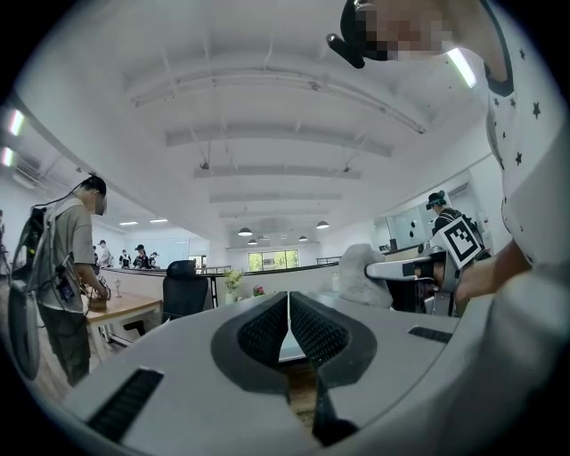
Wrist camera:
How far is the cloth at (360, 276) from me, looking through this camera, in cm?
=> 20.2 cm
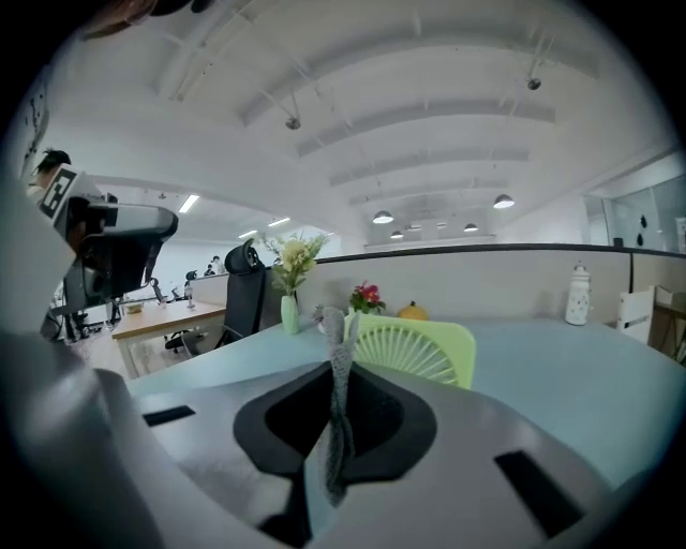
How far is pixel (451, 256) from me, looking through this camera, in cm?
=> 48.3 cm
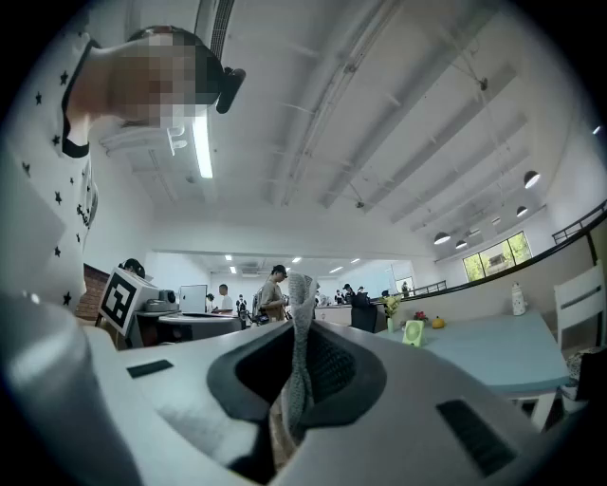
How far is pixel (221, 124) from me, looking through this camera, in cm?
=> 153.7 cm
